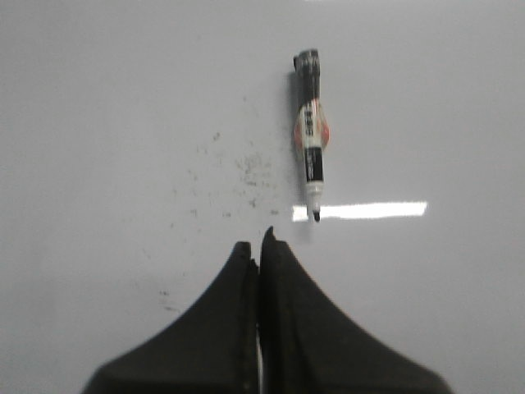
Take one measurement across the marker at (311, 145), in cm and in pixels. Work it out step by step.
True span ~ 12.9 cm
Edge pixels: (311, 49), (311, 210)
Span in pixels = 210 - 49 = 161 px
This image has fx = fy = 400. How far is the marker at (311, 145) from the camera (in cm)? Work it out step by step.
Depth = focal length * true span / span in pixels = 400 * 12.9 / 161 = 32.0 cm
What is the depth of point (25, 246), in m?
0.341
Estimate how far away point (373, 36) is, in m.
0.361
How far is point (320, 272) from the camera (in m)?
0.335
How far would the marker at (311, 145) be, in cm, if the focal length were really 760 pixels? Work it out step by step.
Depth = focal length * true span / span in pixels = 760 * 12.9 / 161 = 60.9 cm
